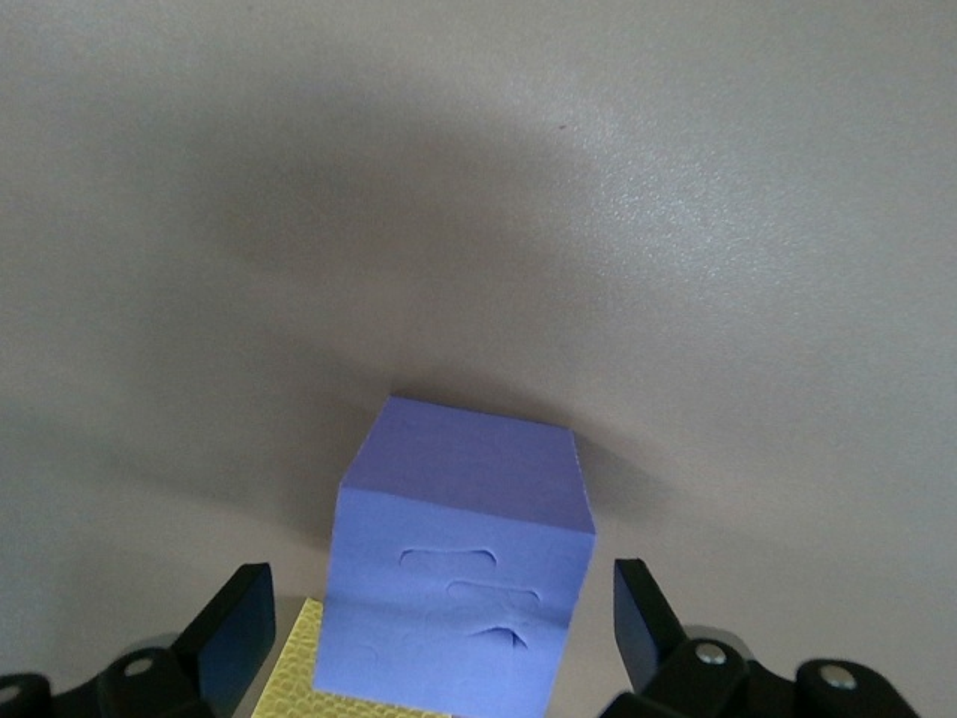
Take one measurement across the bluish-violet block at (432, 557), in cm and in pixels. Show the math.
Real size: about 5.8 cm
Edge pixels: (333, 539), (580, 584)
Apparent size = sqrt((580 - 333)^2 + (584 - 539)^2) = 251 px
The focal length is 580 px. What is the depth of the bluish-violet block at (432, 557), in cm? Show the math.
Distance = focal length * real size / apparent size = 580 * 5.8 / 251 = 13.4 cm
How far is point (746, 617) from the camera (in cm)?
20.2
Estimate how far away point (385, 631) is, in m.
0.139
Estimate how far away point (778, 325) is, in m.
0.171
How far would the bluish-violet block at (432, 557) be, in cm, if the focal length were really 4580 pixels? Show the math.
Distance = focal length * real size / apparent size = 4580 * 5.8 / 251 = 105.8 cm
